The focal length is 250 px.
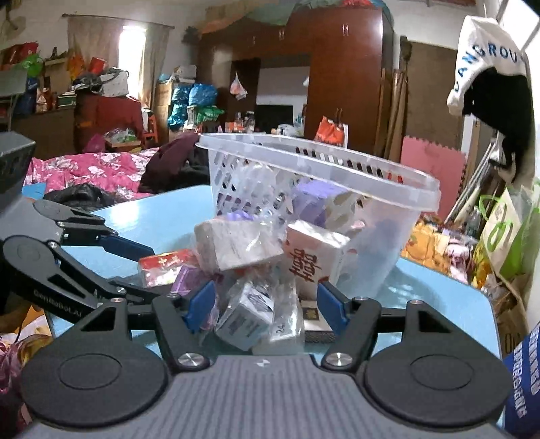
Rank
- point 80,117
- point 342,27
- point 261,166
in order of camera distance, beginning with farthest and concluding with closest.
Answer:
point 80,117 → point 342,27 → point 261,166

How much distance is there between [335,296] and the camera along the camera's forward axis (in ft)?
0.344

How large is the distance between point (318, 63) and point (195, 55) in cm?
227.6

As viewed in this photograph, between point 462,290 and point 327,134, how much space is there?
2.314 m

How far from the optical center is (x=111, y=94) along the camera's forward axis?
2347 millimetres

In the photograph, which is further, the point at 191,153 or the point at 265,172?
the point at 191,153

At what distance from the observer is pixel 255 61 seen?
2.808m

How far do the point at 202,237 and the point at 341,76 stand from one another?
2.566m

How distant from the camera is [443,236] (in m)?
0.927

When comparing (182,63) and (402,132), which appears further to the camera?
(182,63)

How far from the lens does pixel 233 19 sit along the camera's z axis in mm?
2566

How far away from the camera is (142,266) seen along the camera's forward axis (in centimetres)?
19.6

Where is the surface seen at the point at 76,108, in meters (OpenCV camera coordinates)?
(-2.240, -1.376, 2.077)

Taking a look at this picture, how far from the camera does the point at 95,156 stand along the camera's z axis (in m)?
1.382

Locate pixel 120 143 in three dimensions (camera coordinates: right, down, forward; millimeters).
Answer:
(-1724, -964, 2474)

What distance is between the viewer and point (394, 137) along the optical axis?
7.481 feet

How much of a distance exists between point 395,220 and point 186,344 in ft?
0.585

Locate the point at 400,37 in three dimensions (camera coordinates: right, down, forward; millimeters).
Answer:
(1529, -2167, 1969)

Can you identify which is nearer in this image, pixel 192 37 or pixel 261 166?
pixel 261 166

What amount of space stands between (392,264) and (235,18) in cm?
372.5

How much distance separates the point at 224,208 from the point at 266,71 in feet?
11.461

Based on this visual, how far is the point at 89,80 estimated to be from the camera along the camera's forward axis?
2.069 m

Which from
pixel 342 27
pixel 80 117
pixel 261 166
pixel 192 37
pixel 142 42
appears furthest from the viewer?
pixel 192 37
